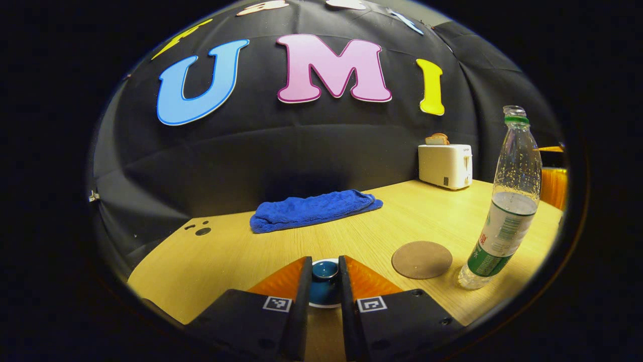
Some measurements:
From where the camera stands, is point (196,167) or the teacup at (321,297) closer? -> teacup at (321,297)
How far into the scene is the coaster at (421,259), counting from the camera? I need it in m. -> 0.174
Using depth, how far is the teacup at (321,297) from the coaster at (421,259)? I need it in m. -> 0.164
Depth to point (275,159), please. I need it in m. -> 0.432
